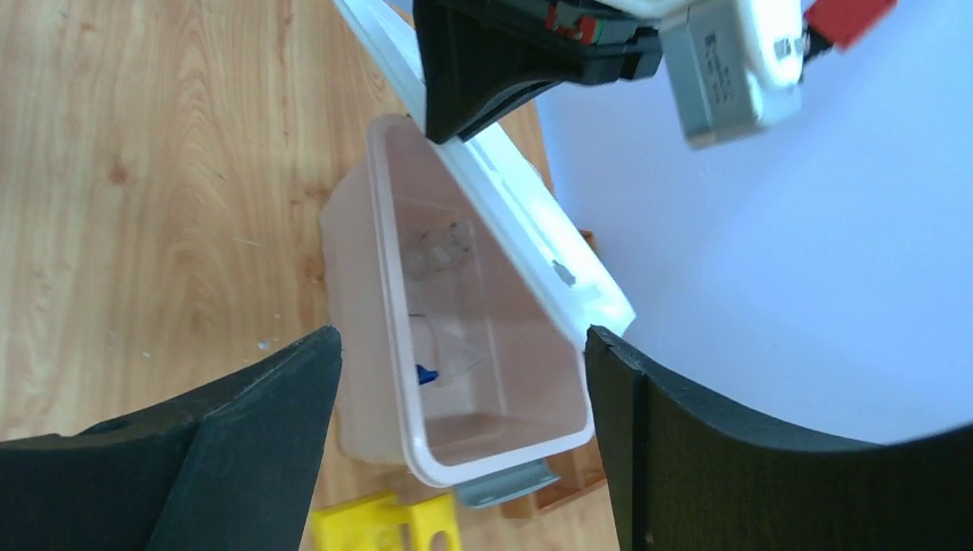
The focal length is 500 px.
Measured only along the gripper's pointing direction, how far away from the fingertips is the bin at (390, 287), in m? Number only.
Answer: 0.136
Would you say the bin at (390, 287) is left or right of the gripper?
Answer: left
